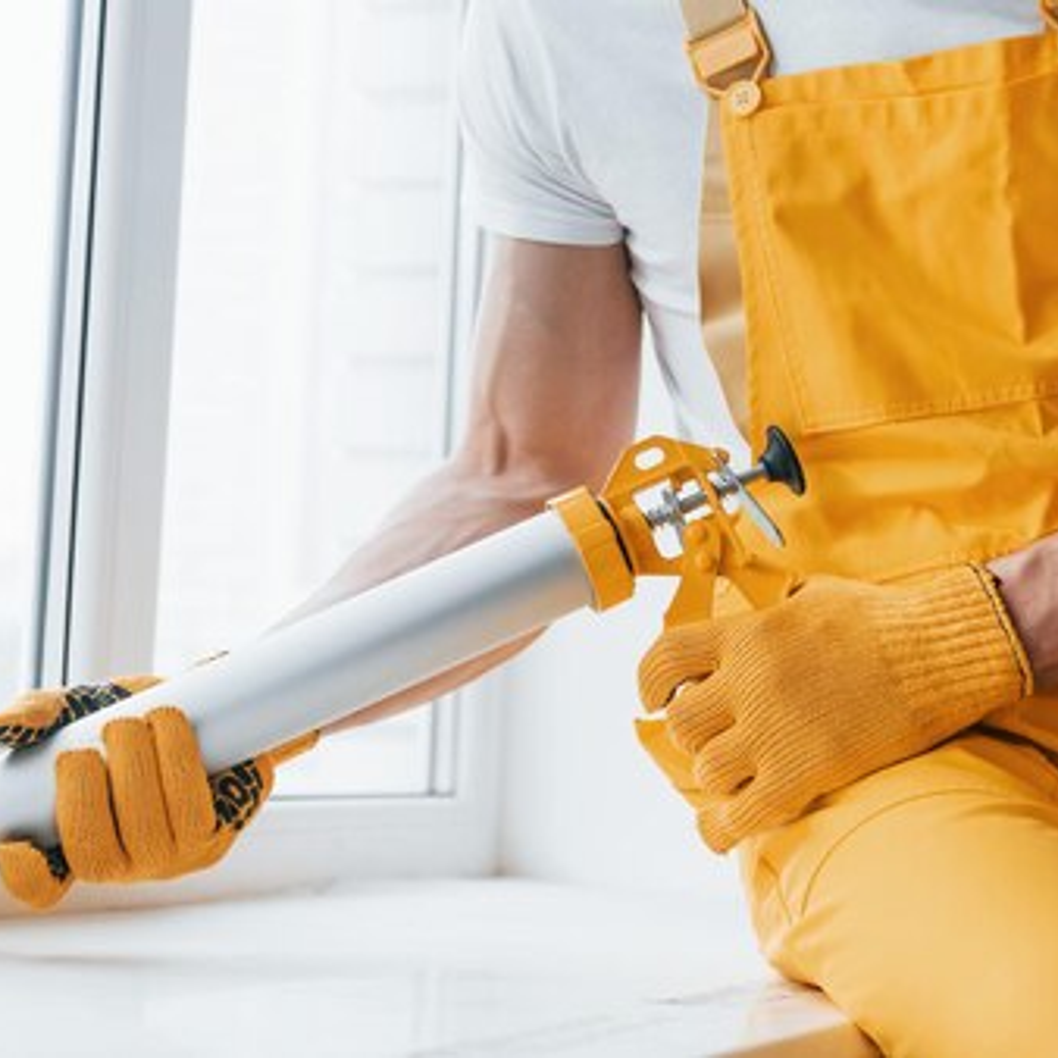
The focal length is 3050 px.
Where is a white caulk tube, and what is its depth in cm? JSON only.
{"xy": [330, 662], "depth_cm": 133.5}
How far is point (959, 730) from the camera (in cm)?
136.0
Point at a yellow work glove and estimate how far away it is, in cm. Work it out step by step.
Location: (827, 690)
Edge pixels: (674, 743), (1009, 624)
Apparent size = √((1009 − 674)² + (743 − 624)²) = 356 px
Real size ≈ 15.5 cm
Distance from the camera = focal length × real size / apparent size = 3050 × 15.5 / 356 = 132.8 cm
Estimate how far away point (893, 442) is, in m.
1.41
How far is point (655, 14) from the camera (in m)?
1.51
